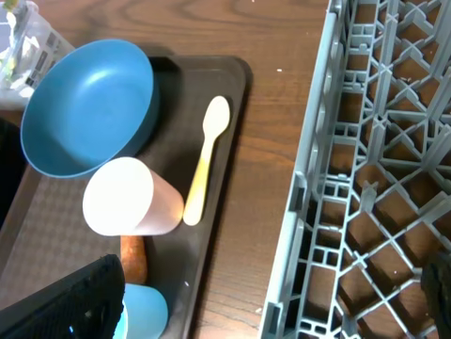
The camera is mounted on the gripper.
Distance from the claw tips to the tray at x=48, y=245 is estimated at 41.6 cm.
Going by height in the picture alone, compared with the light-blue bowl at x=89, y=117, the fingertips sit lower.
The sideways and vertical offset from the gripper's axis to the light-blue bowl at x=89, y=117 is 26.4 cm to the left and 4.5 cm down.
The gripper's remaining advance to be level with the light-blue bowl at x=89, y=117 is 36.1 cm.
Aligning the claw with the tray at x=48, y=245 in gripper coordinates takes 28.6 cm to the left and 18.2 cm down.
